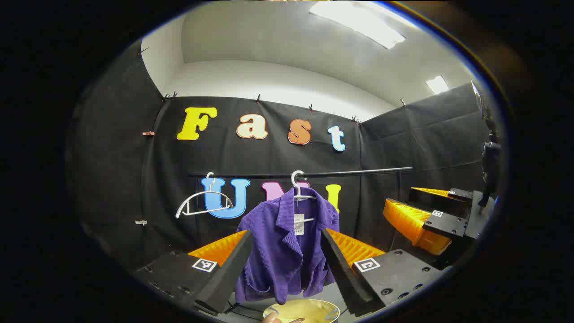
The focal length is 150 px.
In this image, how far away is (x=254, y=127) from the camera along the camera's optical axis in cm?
105.7

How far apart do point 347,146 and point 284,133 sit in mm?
589

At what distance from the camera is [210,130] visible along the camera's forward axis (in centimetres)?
94.8

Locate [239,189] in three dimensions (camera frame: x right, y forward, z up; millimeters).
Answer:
(-306, 890, -177)

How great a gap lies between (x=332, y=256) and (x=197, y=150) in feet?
3.508

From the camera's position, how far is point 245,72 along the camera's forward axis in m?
1.470

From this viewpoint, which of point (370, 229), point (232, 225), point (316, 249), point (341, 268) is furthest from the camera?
point (370, 229)

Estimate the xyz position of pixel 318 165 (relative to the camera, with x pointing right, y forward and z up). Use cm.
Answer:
(25.4, 111.5, -0.4)

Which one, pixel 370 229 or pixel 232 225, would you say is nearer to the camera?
pixel 232 225

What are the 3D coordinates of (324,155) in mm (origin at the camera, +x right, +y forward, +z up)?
(315, 1145, 92)

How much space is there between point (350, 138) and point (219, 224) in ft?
4.449

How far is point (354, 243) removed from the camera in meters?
0.098

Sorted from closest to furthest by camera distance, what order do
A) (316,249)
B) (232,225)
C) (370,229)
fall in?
(316,249), (232,225), (370,229)

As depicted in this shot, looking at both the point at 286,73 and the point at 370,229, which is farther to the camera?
the point at 286,73

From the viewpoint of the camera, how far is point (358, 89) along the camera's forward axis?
6.334 feet

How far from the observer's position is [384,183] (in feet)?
3.156

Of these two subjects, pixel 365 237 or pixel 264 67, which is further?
pixel 264 67

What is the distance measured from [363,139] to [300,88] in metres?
1.126

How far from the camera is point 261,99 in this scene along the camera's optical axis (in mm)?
1164

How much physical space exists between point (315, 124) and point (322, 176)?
884mm

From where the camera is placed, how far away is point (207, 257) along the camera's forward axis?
74 mm

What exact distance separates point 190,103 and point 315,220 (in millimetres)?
1347

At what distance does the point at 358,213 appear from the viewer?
3.716ft
